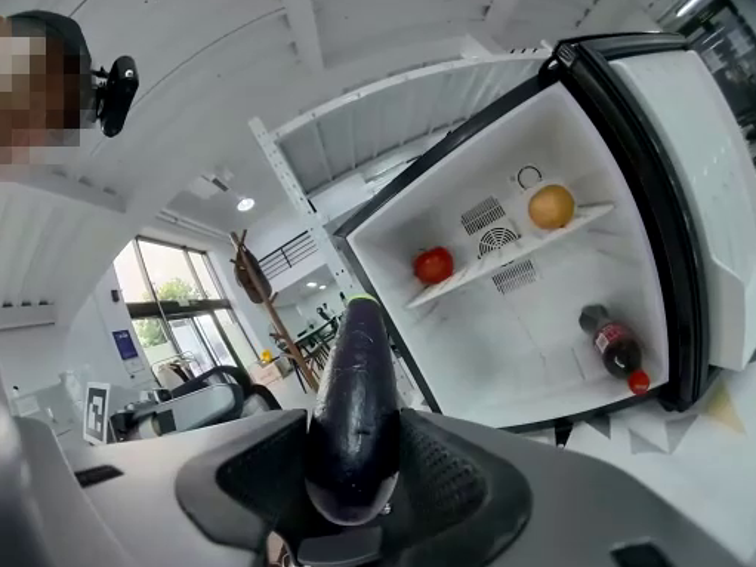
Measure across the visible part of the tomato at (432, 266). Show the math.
Physical span ≈ 8.2 cm
Endpoints: (414, 274), (451, 258)
Apparent span = √((451 - 414)² + (274 - 258)²) = 40 px
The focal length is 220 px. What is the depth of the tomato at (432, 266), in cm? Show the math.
Distance from the camera = focal length × physical span / apparent span = 220 × 8.2 / 40 = 45.1 cm
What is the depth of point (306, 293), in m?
6.04
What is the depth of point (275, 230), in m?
6.22
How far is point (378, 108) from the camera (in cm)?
84.1
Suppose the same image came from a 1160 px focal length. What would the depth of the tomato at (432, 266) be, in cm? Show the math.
Distance from the camera = focal length × physical span / apparent span = 1160 × 8.2 / 40 = 237.8 cm
